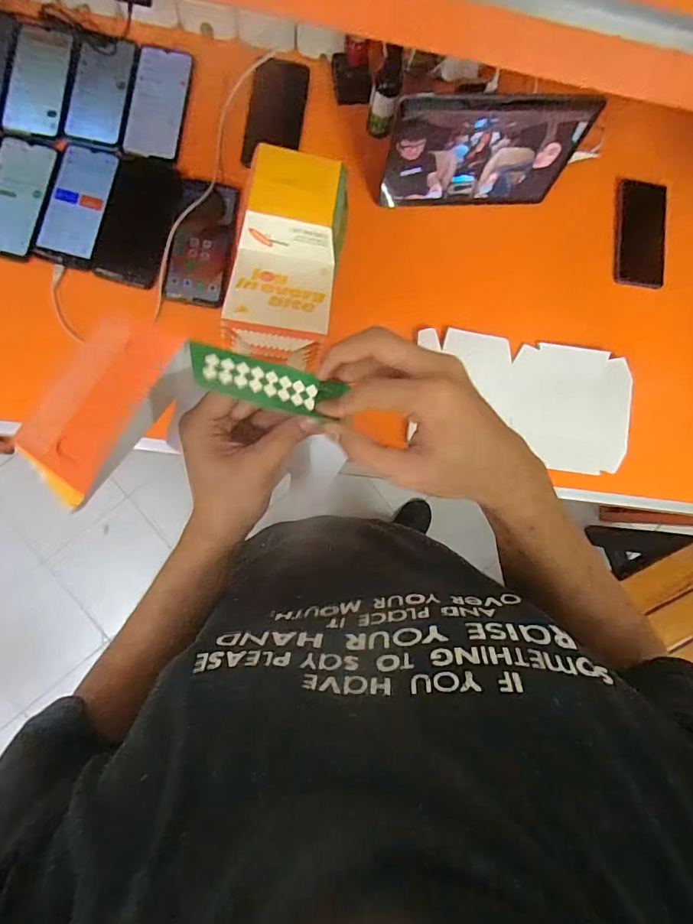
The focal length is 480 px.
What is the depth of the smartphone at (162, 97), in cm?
65.6
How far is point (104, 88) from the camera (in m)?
0.644
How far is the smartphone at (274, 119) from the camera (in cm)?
68.3
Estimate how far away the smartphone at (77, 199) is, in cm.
62.8
